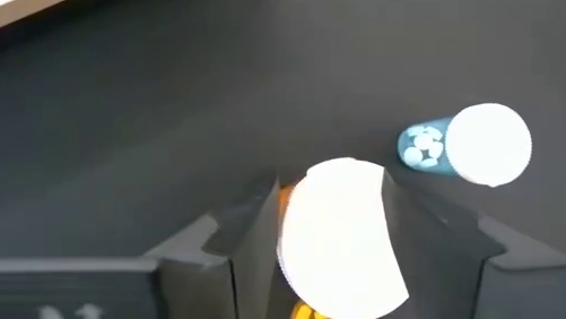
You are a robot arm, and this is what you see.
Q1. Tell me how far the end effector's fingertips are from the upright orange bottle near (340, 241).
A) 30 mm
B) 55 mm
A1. A

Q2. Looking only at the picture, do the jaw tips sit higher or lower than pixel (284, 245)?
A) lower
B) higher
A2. B

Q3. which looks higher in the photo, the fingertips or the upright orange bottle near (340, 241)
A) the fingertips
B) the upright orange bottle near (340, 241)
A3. A

